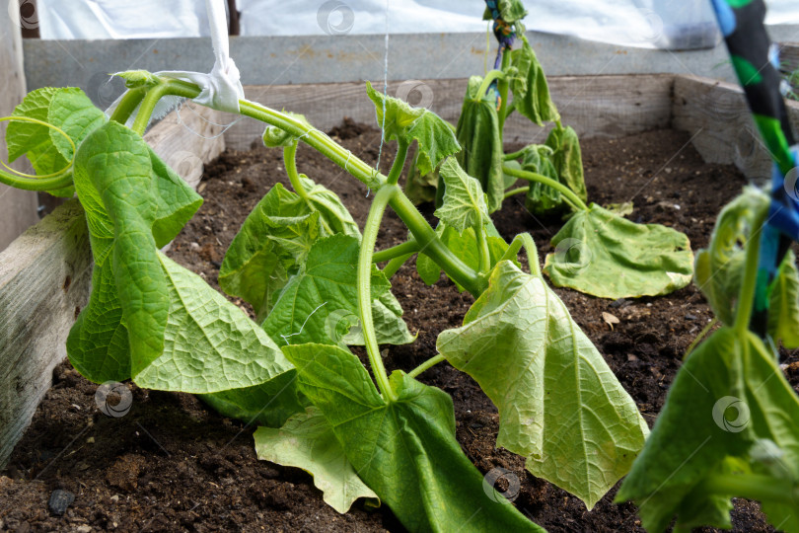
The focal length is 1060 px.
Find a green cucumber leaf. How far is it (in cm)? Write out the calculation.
Position in the image: (129, 229)
Opposite edges: (106, 124), (151, 361)
Size in pixels = √((151 - 106)² + (361 - 124)²) = 241 px
True size ≈ 17.3 cm
Depth = focal length · true size / size in pixels = 1060 · 17.3 / 241 = 76.1 cm
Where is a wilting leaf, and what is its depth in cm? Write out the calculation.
Position in the image: (546, 386)
Opposite edges: (483, 293), (614, 483)
Size in pixels = √((614 - 483)² + (483 - 293)²) = 231 px
True size ≈ 17.7 cm
Depth = focal length · true size / size in pixels = 1060 · 17.7 / 231 = 81.2 cm
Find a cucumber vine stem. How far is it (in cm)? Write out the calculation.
Position in the image: (352, 169)
Opposite edges: (163, 80), (485, 281)
Size in pixels = √((485 - 163)² + (281 - 80)²) = 380 px
True size ≈ 33.1 cm
Depth = focal length · true size / size in pixels = 1060 · 33.1 / 380 = 92.3 cm
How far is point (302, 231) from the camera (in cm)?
96.9
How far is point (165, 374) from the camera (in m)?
0.817
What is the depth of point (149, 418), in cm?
88.2
